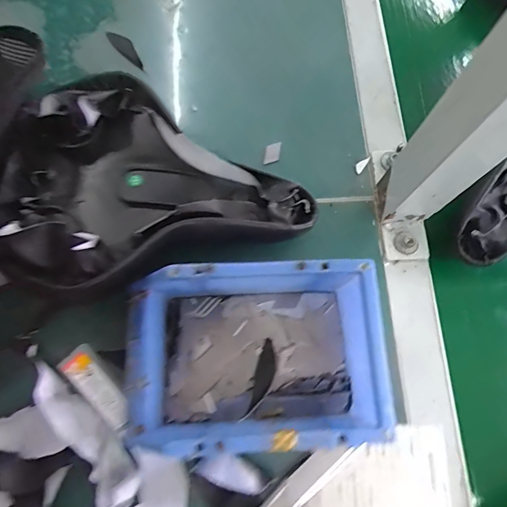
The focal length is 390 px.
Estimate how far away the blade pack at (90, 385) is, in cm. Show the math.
Edges: (60, 361), (124, 429)
Real span ≈ 7.2 cm
Apparent span = √((124 - 60)² + (429 - 361)²) = 93 px
Depth = focal length · real span / apparent span = 390 · 7.2 / 93 = 30.2 cm
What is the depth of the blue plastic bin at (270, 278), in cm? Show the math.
Edges: (125, 359), (387, 357)
Real span ≈ 19.0 cm
Apparent span = √((387 - 125)² + (359 - 357)²) = 262 px
Depth = focal length · real span / apparent span = 390 · 19.0 / 262 = 28.3 cm
